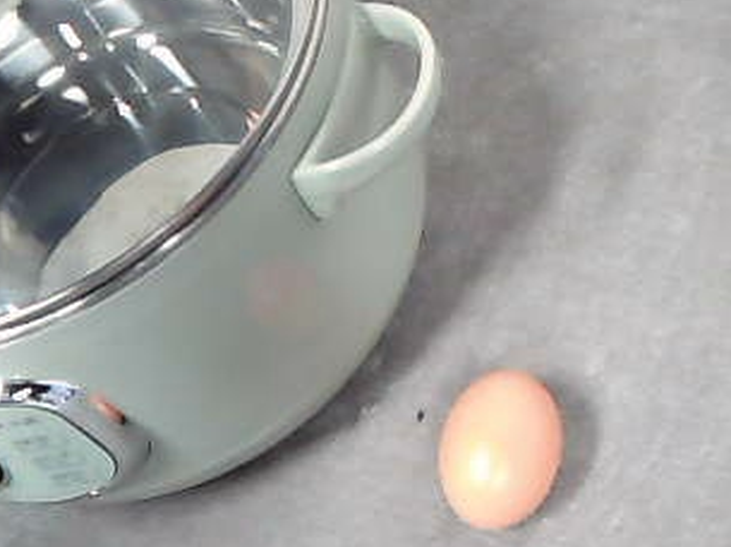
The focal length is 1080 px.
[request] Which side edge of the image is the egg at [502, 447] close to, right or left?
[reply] right
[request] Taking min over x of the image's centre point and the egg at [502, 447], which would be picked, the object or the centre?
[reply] the centre
